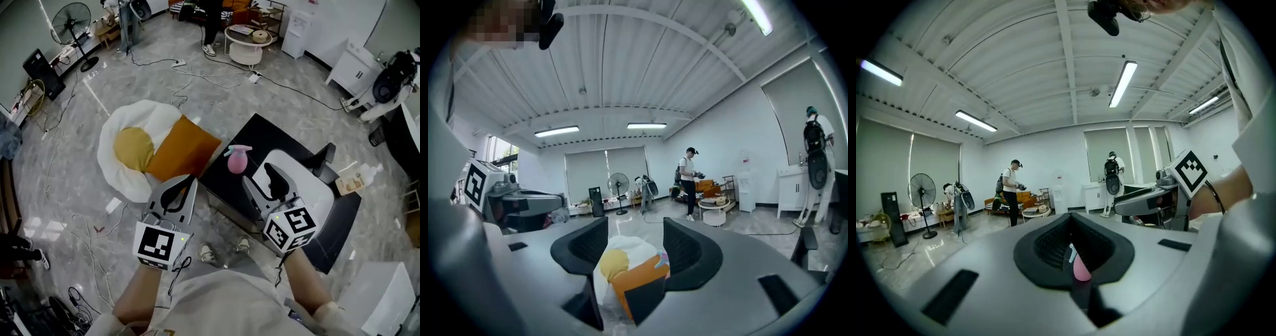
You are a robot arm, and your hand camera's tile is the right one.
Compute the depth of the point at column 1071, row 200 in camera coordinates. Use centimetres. 308.3 cm
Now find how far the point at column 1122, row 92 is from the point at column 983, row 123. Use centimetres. 302.7 cm
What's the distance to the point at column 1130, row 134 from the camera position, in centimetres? 305.3 cm
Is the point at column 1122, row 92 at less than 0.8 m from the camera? no
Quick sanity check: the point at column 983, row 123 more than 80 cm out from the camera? yes
